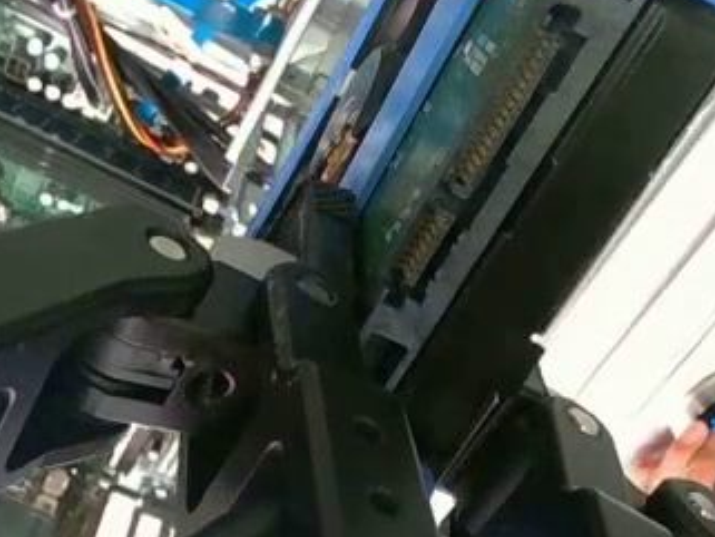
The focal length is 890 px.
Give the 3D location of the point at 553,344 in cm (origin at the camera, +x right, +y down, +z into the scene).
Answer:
(11.4, 4.4, 51.5)

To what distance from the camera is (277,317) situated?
0.359 feet

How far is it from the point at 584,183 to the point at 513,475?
0.134 ft

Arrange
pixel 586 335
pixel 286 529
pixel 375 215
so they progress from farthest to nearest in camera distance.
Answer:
1. pixel 586 335
2. pixel 375 215
3. pixel 286 529

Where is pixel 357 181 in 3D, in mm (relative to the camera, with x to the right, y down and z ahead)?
(0, -15, 157)

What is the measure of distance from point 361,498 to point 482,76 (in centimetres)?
7.1

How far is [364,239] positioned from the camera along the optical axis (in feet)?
0.474

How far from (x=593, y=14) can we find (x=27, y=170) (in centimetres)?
39.3

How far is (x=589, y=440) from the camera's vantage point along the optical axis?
0.120m

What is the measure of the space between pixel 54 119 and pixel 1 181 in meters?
0.053

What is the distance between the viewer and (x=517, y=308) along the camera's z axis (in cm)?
11.7

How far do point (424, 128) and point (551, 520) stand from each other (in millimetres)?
67

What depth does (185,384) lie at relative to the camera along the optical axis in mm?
108

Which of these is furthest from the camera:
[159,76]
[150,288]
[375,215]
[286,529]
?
[159,76]

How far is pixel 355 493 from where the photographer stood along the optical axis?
0.259 feet

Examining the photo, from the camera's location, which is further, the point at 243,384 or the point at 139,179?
the point at 139,179

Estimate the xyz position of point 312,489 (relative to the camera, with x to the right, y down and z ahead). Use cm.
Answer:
(-0.4, 2.0, 7.8)

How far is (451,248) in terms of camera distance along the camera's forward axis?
119 mm

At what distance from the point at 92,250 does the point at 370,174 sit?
6.4cm

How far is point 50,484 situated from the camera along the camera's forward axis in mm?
508

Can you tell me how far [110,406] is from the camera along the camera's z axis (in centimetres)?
10.4

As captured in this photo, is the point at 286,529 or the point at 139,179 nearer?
the point at 286,529

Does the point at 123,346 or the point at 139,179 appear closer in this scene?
the point at 123,346
